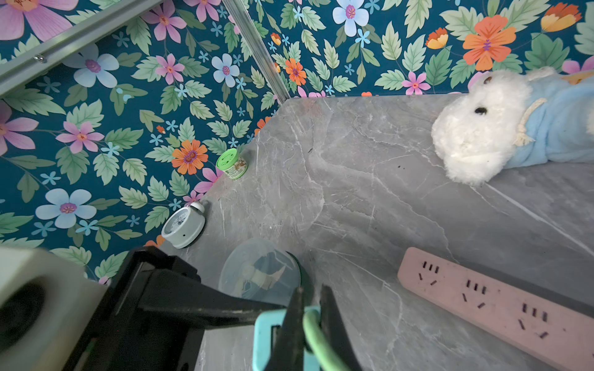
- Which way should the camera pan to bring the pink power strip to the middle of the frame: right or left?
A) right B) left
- A) right
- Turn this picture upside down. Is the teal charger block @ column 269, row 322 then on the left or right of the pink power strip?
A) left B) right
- B) right
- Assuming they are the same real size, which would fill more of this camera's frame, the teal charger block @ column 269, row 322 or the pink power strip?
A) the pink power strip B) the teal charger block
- B) the teal charger block
